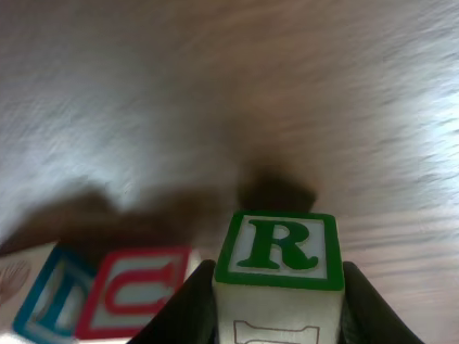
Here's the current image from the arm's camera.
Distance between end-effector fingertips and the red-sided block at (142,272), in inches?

I estimate 1.6 in.

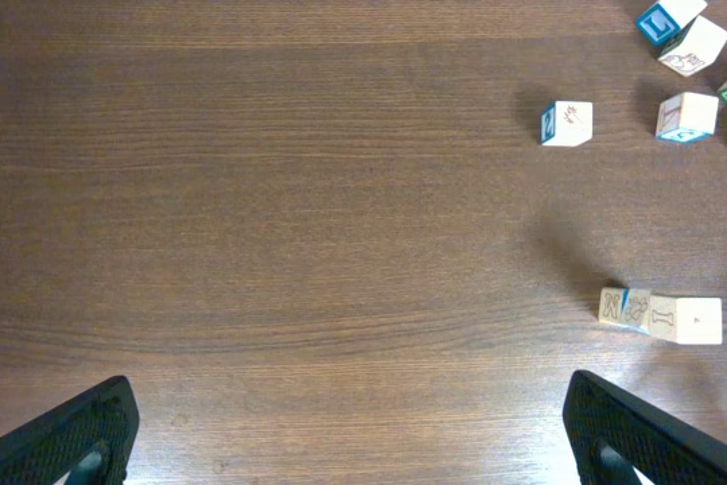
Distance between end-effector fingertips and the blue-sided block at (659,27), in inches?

I estimate 17.6 in.

